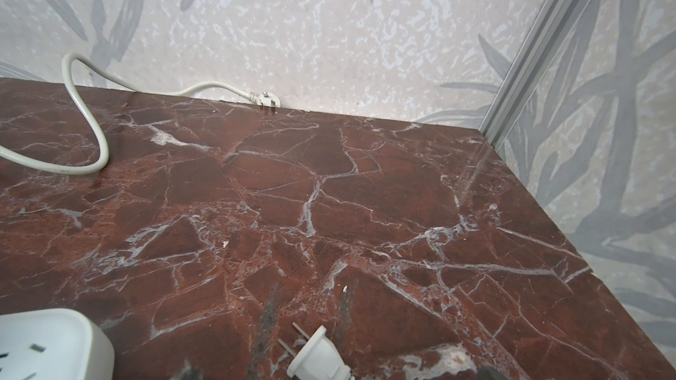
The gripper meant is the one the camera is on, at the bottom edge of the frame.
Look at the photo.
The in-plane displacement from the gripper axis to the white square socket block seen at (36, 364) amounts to 6 in left and 1 in down.
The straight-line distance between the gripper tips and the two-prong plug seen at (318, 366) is 3 in.
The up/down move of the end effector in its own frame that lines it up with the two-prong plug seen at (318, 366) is 2 in down.
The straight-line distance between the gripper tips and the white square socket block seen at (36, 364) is 6 in.
